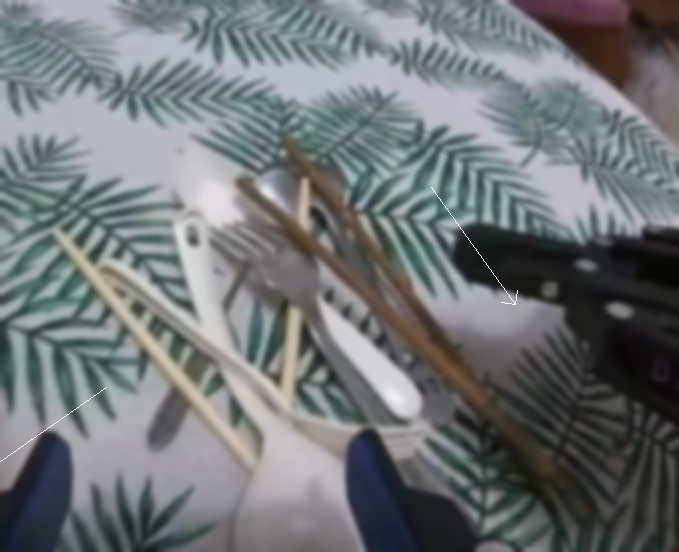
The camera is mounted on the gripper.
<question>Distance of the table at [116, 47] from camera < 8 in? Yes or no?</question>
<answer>No.</answer>
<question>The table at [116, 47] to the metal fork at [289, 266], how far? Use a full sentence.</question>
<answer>The segment joining the table at [116, 47] and the metal fork at [289, 266] has a length of 9.1 in.</answer>
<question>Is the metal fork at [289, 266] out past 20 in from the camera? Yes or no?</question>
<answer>No.</answer>
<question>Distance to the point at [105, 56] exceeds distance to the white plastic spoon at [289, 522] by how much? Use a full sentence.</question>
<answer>How much farther the point at [105, 56] is than the white plastic spoon at [289, 522] from the camera: 6.6 in.</answer>
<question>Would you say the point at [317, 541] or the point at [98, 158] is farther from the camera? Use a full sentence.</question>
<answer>Looking at the point at [317, 541] and the point at [98, 158], the one further back is the point at [98, 158].</answer>
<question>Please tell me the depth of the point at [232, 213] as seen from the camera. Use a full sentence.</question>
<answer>The distance from the camera to the point at [232, 213] is 10.7 in.</answer>
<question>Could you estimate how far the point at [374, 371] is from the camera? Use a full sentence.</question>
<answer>The point at [374, 371] sits 9.1 in from the camera.</answer>
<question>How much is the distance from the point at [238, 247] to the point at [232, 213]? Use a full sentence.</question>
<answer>Between the point at [238, 247] and the point at [232, 213], the distance is 0.8 in.</answer>
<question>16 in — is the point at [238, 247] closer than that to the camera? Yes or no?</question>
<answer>Yes.</answer>
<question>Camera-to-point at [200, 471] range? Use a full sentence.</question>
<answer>The z-distance from the camera to the point at [200, 471] is 7.7 in.</answer>
